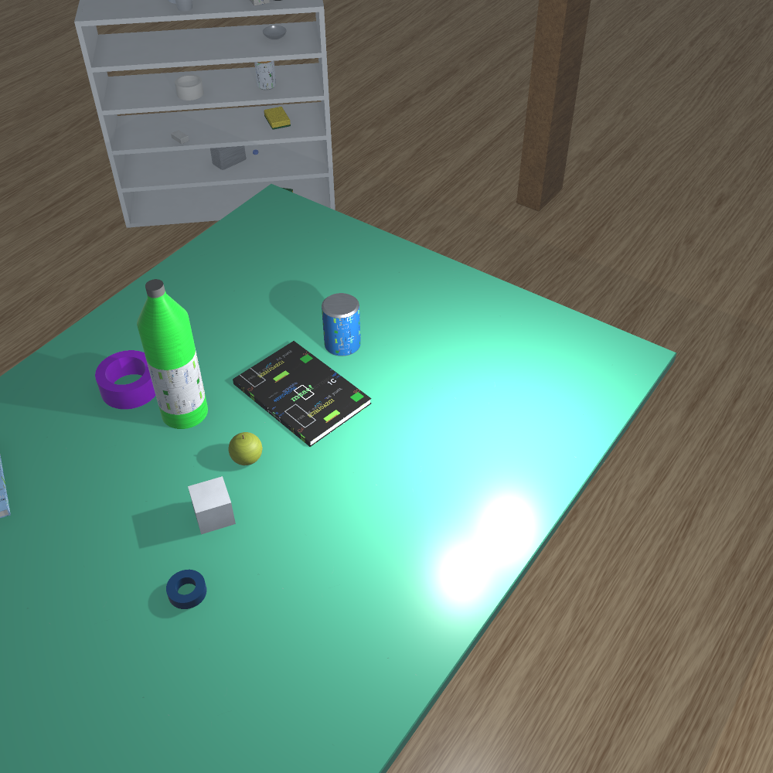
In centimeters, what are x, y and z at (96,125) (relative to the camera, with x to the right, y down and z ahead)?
(-125.6, -112.9, 399.3)

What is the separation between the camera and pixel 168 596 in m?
1.459

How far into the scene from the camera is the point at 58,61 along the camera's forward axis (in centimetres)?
441.1

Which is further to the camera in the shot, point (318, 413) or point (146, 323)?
point (318, 413)

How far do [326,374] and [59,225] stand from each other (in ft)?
6.890

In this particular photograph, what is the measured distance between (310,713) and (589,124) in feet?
10.624

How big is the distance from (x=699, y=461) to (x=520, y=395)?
1106 millimetres

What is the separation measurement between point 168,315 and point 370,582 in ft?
1.829

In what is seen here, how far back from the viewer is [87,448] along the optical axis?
1695 millimetres

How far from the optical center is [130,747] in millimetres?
1306

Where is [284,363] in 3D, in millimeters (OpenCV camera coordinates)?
(-201, -45, 1827)

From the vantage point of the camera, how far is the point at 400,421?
173.7 cm

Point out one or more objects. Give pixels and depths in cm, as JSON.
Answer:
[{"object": "book", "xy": [302, 393], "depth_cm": 177.1}, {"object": "cube", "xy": [212, 505], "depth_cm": 152.8}]

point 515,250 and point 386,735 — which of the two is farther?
point 515,250

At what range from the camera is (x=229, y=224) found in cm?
217.9

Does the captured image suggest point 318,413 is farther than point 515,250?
No

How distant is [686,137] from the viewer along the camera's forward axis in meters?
3.894

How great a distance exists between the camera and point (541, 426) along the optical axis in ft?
5.663
